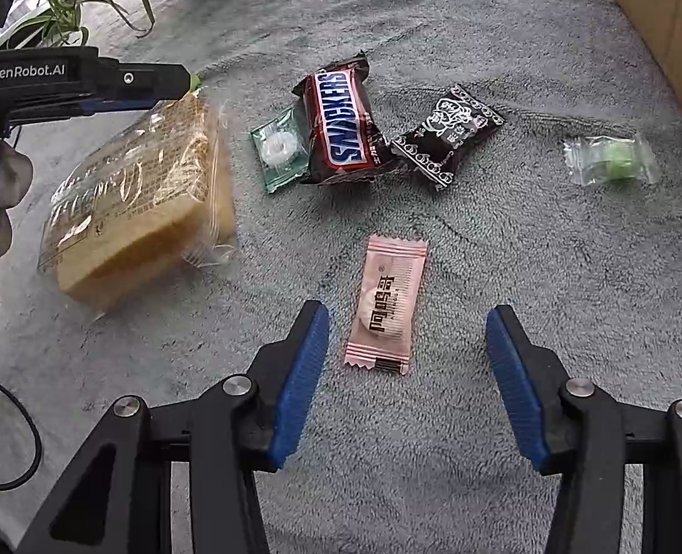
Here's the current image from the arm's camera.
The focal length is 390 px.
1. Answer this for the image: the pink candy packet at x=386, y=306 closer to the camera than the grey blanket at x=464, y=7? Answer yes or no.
Yes
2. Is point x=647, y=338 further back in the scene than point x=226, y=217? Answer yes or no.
No
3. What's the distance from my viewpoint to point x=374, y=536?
0.112 metres
